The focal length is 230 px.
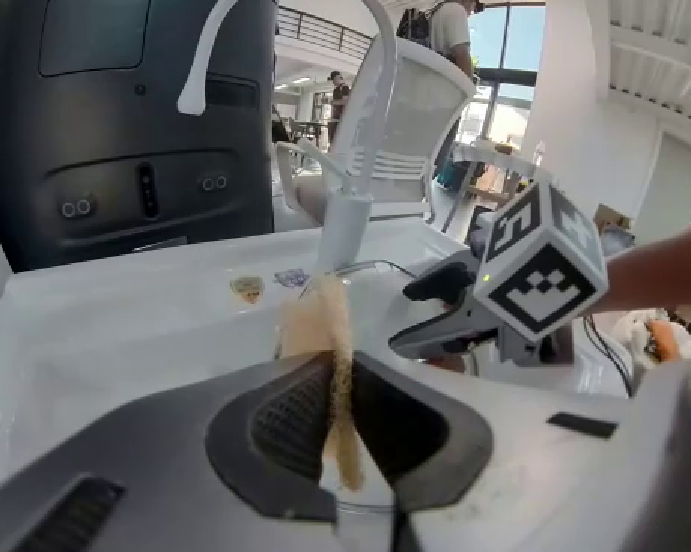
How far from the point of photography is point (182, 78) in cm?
21.4

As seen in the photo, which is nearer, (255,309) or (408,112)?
(255,309)

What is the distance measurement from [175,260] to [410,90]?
2.200ft

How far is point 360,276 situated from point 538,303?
219 mm

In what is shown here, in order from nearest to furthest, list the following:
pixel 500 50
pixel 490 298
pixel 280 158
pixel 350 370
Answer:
pixel 350 370 < pixel 490 298 < pixel 280 158 < pixel 500 50

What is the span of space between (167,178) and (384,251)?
39.4cm

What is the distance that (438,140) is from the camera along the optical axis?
27.23 inches

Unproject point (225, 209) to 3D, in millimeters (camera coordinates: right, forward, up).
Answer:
(-242, 402, 127)

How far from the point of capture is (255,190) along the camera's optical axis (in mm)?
433

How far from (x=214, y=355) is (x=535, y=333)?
0.275 meters

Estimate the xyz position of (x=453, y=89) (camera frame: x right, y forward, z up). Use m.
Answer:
(0.345, 0.506, 0.558)

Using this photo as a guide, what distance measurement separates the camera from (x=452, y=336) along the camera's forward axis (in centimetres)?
17.8

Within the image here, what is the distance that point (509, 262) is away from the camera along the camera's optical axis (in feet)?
0.381

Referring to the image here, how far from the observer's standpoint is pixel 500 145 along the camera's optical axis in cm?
137.0

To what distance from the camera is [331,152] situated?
0.566 m

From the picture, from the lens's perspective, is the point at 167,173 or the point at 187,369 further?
the point at 167,173

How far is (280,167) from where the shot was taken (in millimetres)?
768

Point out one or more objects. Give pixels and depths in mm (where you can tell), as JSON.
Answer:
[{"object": "sponge", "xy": [337, 321], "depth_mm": 105}, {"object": "tall black bin", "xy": [131, 75]}]
